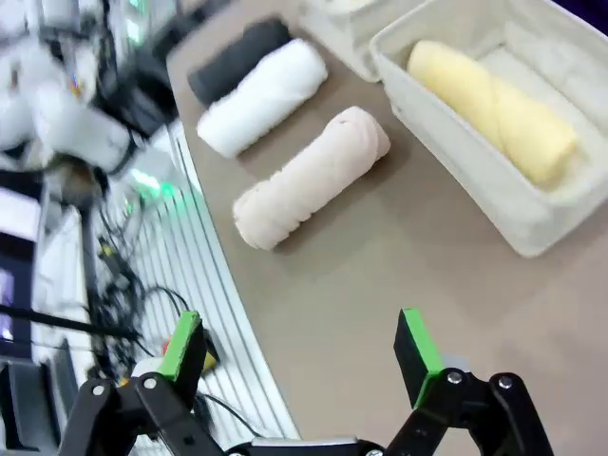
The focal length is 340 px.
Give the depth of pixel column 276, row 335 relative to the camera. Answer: 41.8 centimeters
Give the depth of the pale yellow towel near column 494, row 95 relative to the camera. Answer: 31.0 centimeters
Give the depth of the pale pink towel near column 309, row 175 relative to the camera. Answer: 39.1 centimeters
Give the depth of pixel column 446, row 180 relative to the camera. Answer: 37.7 centimeters
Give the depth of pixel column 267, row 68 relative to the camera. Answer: 47.1 centimeters
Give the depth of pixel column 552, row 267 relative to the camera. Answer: 29.3 centimeters
